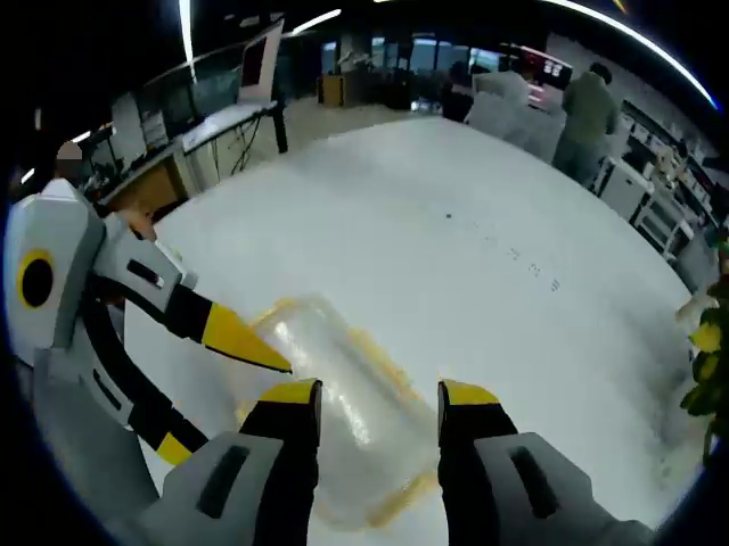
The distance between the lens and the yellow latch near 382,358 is 252 millimeters.
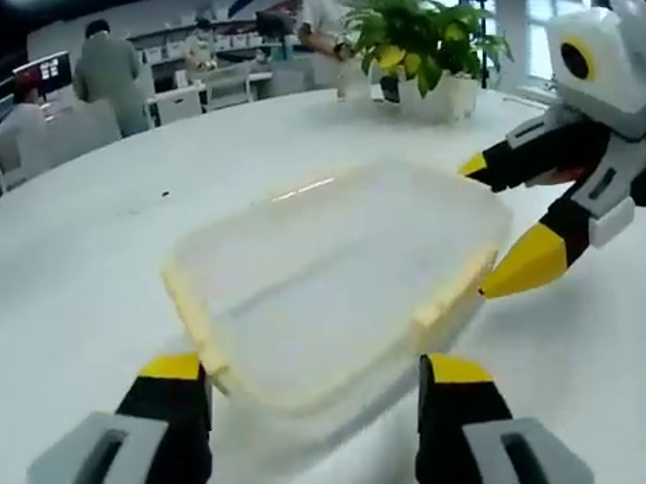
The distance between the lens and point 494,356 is 149 millimeters.
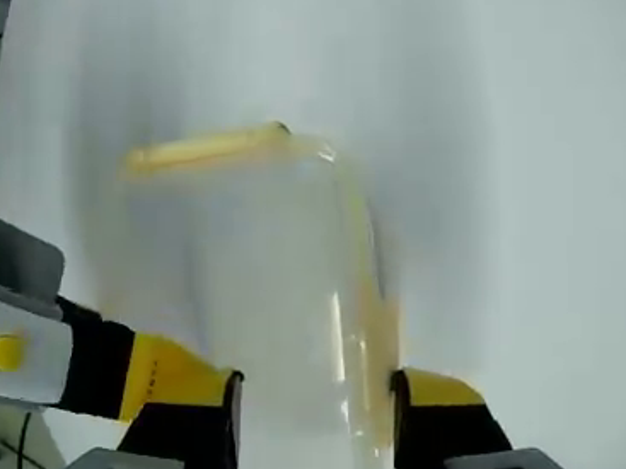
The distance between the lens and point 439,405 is 85 millimeters.
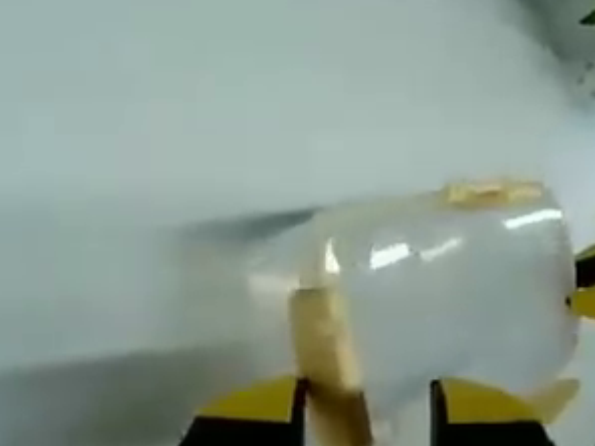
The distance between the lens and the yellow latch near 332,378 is 115 millimeters.
